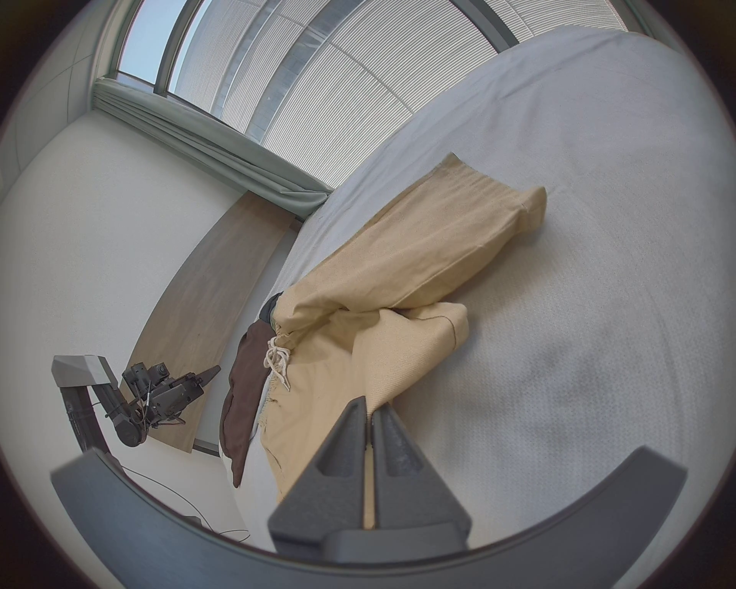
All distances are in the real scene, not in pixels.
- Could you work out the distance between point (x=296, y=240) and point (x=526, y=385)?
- Approximately 123.2 centimeters
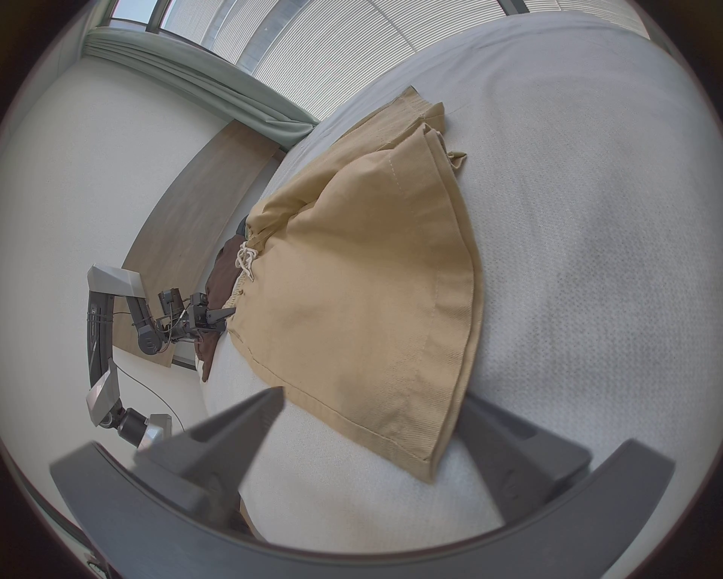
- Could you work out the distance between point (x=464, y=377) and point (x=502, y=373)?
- Approximately 1.5 centimeters
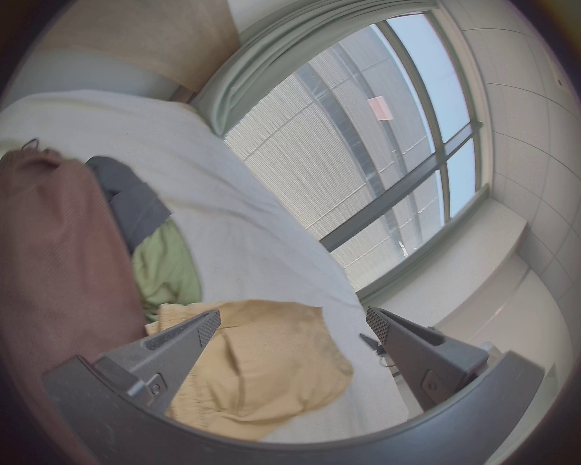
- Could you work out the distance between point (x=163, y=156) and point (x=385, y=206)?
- Approximately 153.3 centimeters
